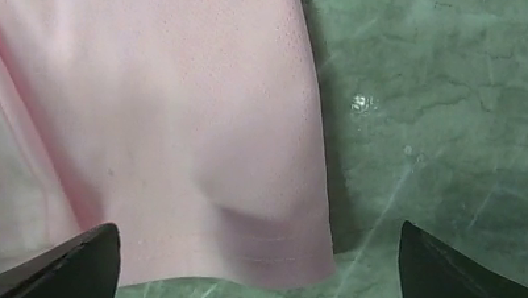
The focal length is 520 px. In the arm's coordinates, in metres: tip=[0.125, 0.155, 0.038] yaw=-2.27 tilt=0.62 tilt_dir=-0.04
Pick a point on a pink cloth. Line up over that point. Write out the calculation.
Pink cloth: pixel (78, 53)
Where the gripper would land: (296, 198)
Offset right in the picture ≈ -0.086 m
Offset up in the picture ≈ 0.043 m
Picture right, in the arm's axes = (cos(yaw), sin(yaw)) = (cos(-2.27), sin(-2.27)) = (-0.644, -0.765)
Picture up, in the arm's axes = (-sin(yaw), cos(yaw)) = (0.765, -0.644)
Move = offset right × picture right + offset up × picture up = -0.086 × (-0.644, -0.765) + 0.043 × (0.765, -0.644) = (0.088, 0.038) m
Target = tip + move = (0.125, 0.155) + (0.088, 0.038) = (0.213, 0.193) m
Distance to move = √(0.088² + 0.038²) = 0.096 m
Lined up before the move (within 0.02 m)? 0.096 ≥ 0.02, so no
